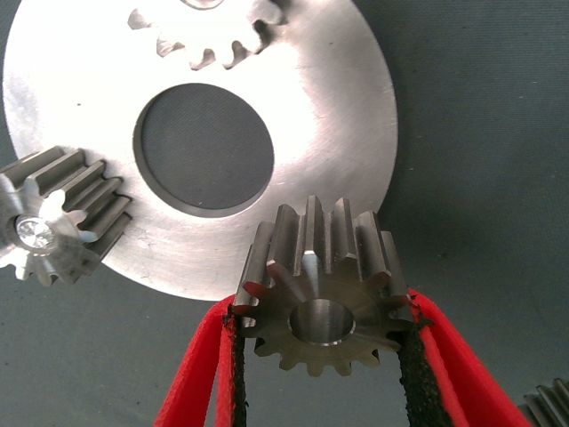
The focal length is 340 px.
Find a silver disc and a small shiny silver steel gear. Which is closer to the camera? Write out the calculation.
Silver disc: at (84, 75), depth ≈ 10.8 cm
Small shiny silver steel gear: at (307, 253), depth ≈ 7.3 cm
Compare the depths: 7.3 < 10.8
Closer to the camera: small shiny silver steel gear
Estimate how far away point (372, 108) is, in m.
0.115
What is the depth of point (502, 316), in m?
0.168
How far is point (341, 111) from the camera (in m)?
0.115
